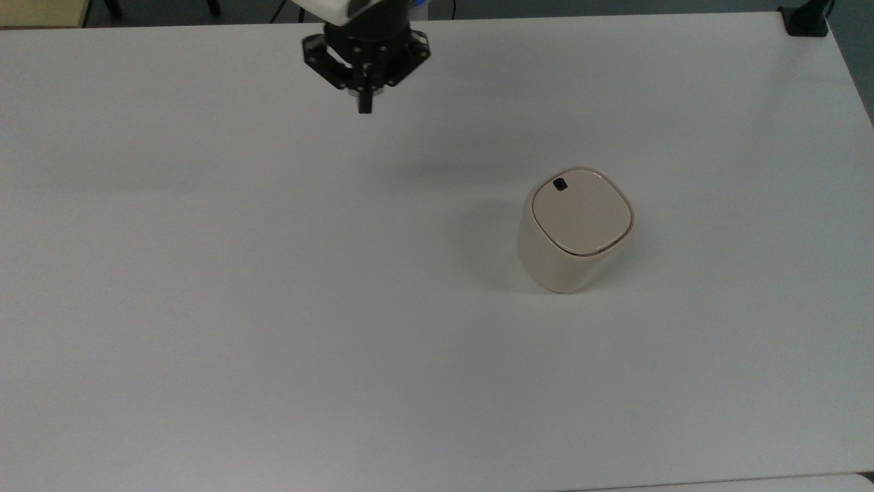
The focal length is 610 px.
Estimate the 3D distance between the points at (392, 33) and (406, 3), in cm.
2.9
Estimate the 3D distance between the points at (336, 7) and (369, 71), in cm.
18.6
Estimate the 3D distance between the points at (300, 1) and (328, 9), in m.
0.027
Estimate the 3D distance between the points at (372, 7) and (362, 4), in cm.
3.5
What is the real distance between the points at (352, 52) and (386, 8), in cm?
7.2
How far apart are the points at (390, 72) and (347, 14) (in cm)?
16.1
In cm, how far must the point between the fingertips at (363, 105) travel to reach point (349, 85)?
4.5
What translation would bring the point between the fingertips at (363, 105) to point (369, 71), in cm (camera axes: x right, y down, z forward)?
1.0, -2.8, -3.6
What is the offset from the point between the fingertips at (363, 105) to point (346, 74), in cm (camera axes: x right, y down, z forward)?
-1.2, -2.1, -5.1
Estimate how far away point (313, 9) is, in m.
0.470
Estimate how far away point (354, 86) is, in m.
0.635
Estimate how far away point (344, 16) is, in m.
0.475
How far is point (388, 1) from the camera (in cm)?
52.0
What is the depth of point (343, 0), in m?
0.463
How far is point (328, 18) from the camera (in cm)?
47.0
